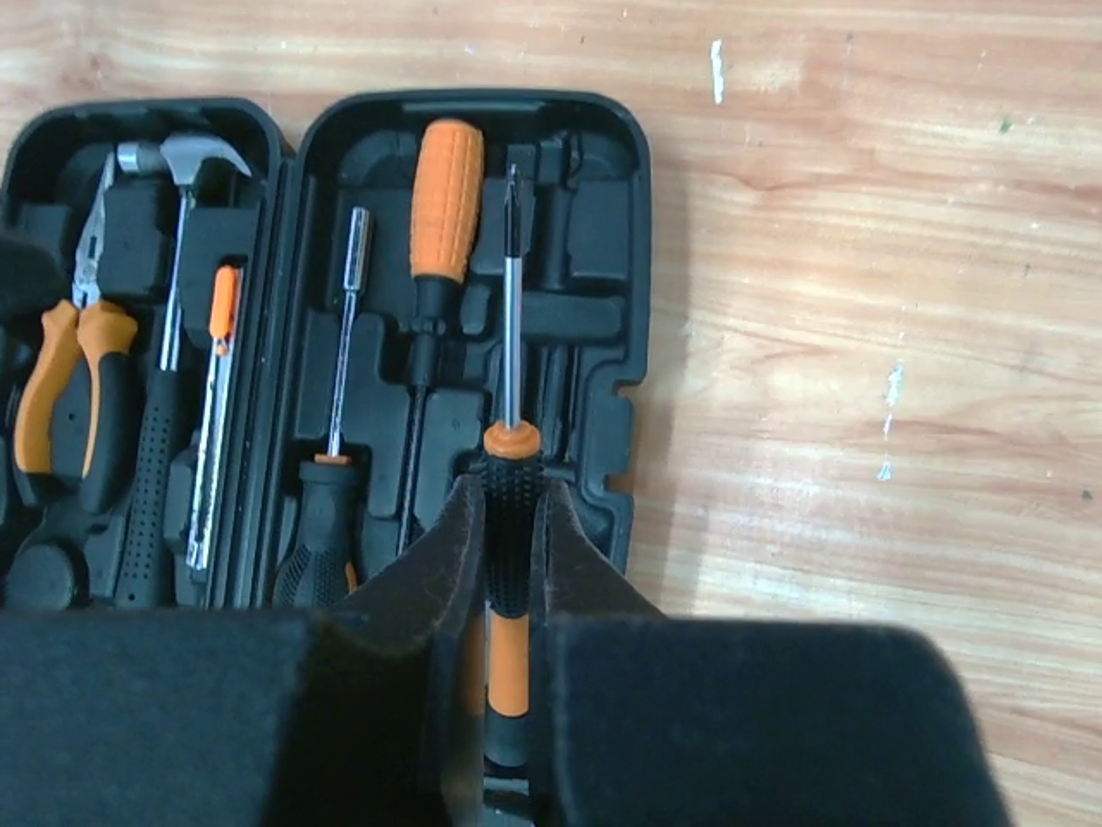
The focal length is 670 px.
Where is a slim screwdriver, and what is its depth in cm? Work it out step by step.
Position in the image: (510, 478)
Opposite edges: (486, 466), (541, 466)
Size in pixels = 541 - 486 = 55 px
Real size ≈ 1.1 cm
Depth = focal length · real size / size in pixels = 670 · 1.1 / 55 = 13.4 cm
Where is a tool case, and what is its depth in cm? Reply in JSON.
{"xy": [272, 223], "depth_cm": 27.0}
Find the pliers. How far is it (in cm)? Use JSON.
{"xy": [90, 326], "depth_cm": 28.9}
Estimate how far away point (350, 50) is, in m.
0.31
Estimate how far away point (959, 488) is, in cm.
23.8
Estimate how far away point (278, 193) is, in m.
0.27
